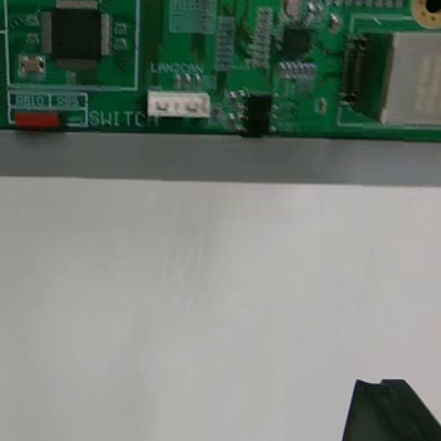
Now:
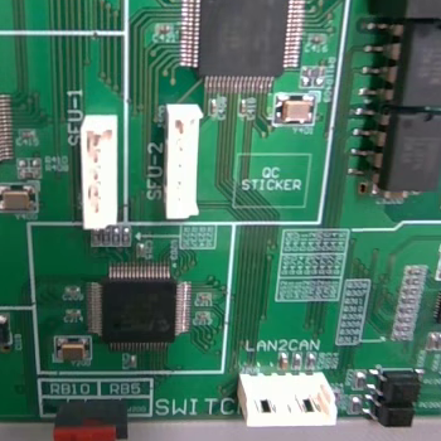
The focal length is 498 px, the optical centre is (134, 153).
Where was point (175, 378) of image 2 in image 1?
[103, 93]
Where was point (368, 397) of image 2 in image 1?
[240, 115]
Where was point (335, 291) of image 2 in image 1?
[211, 26]
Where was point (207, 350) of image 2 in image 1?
[124, 71]
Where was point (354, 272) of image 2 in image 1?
[223, 12]
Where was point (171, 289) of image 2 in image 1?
[98, 16]
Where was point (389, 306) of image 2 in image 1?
[250, 40]
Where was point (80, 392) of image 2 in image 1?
[36, 103]
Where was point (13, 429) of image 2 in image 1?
out of view
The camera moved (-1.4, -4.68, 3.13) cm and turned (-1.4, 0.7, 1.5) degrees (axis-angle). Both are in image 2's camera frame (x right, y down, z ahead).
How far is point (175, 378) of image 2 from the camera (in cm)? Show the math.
Same point in image 1: (103, 93)
Lens distortion: small
Corrected for the turn = (103, 93) rotated by (1.4, -0.7, -1.5) degrees = (95, 81)
Disparity in y = 81 - 378 = -297 px
Pixels from centre = 81 - 153 = -72 px
Depth = (focal length * move down - pixels from centre * move ahead) / disparity = (498 * (-4.68) - (-72) * 3.13) / (-297) = (-2330.64 - (-225.36)) / (-297) = -2105.28 / (-297) = 7.1 cm
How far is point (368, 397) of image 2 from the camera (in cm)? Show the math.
Same point in image 1: (240, 115)
Lens distortion: small
Corrected for the turn = (240, 115) rotated by (1.4, -0.7, -1.5) degrees = (233, 100)
Disparity in y = 100 - 397 = -297 px
Pixels from centre = 100 - 153 = -53 px
Depth = (focal length * move down - pixels from centre * move ahead) / disparity = (498 * (-4.68) - (-53) * 3.13) / (-297) = (-2330.64 - (-165.89)) / (-297) = -2164.75 / (-297) = 7.3 cm
